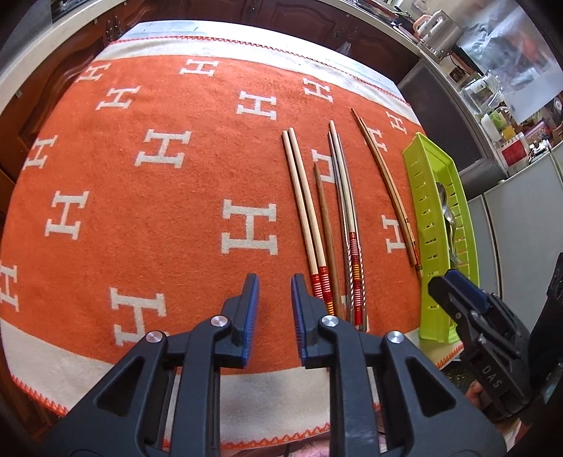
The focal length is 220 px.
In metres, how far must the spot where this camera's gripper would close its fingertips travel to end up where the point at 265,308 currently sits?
0.04

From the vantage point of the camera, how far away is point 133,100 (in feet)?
0.60

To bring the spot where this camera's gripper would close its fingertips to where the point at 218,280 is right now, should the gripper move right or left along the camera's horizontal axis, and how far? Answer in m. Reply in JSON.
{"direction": "left", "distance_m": 0.043}

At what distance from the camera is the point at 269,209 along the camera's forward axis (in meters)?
0.19

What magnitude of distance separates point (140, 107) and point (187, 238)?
164mm

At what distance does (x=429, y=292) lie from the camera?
0.452 feet

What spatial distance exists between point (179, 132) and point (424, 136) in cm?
34.3

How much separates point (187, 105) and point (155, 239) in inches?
5.92

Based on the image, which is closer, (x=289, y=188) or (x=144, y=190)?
(x=144, y=190)

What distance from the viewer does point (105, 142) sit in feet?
0.52

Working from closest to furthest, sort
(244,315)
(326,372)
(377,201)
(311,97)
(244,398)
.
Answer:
(244,315) → (244,398) → (326,372) → (377,201) → (311,97)

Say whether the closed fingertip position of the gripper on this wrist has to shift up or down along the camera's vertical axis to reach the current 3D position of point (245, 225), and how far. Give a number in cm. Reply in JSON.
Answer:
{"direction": "up", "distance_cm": 3.1}

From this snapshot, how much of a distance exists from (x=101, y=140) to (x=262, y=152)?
0.569ft

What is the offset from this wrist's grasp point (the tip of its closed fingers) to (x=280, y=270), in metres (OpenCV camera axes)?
(0.005, 0.006, 0.043)

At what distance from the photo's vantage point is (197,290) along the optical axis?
5.83 inches

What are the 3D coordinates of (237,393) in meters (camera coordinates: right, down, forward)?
(-0.030, 0.134, 0.127)

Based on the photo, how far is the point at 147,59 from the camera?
210mm

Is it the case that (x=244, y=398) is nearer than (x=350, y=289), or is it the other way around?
(x=244, y=398)

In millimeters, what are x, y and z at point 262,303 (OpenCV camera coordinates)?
(-10, 64, 160)

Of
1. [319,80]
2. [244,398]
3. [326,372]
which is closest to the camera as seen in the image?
[244,398]

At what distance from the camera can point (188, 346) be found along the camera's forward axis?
0.207ft

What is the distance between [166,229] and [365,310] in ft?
0.62

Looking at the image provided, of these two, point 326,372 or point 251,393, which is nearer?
point 251,393

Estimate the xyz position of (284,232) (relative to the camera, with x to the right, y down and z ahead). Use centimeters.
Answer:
(0.8, 1.0, 18.6)

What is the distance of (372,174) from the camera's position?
25.2cm

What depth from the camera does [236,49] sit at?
0.27 m

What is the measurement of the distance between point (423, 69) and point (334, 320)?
112.0cm
